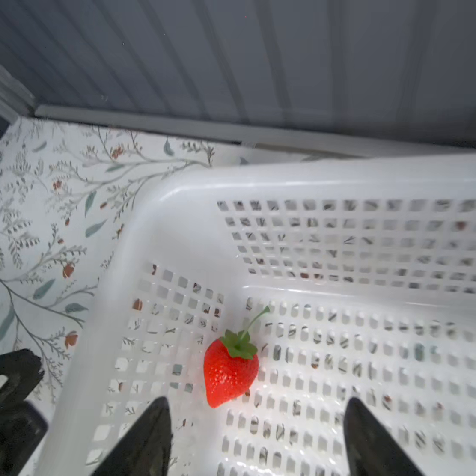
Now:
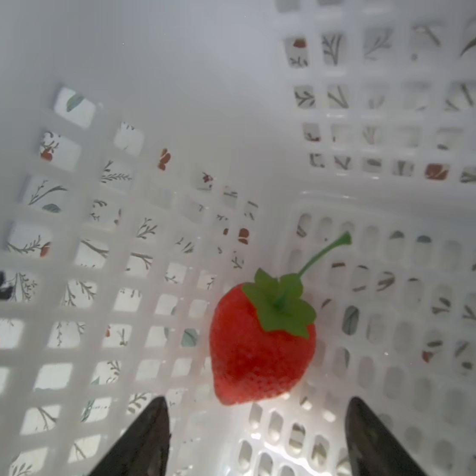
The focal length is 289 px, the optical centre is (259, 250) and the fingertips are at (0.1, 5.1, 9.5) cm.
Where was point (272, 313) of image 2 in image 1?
[235, 350]
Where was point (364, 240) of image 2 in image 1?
[280, 309]
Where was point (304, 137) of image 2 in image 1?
[243, 261]
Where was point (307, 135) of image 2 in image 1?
[245, 260]
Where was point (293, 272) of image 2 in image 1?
[245, 329]
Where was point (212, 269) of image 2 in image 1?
[202, 332]
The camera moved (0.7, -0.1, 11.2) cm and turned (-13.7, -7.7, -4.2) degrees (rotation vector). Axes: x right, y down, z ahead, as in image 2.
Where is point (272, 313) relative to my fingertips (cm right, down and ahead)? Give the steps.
In image 1: (235, 350)
Lens distortion: small, but non-square pixels can throw off triangulation
Depth ≈ 11.9 cm
Right of the camera ≈ 0.5 cm
Down from the camera ≈ 2.4 cm
From the fingertips = (right, down, depth) − fingertips = (0.5, 2.4, 11.9) − (0.1, 5.1, 9.5) = (0.4, -2.7, 2.4) cm
Between the fingers? no
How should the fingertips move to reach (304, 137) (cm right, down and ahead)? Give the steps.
In image 1: (243, 261)
Lens distortion: small, but non-square pixels can throw off triangulation
Depth ≈ 11.1 cm
Right of the camera ≈ 1.7 cm
Down from the camera ≈ -4.1 cm
From the fingertips = (right, down, depth) − fingertips = (1.7, -4.1, 11.1) − (0.1, 5.1, 9.5) = (1.6, -9.2, 1.6) cm
Between the fingers? no
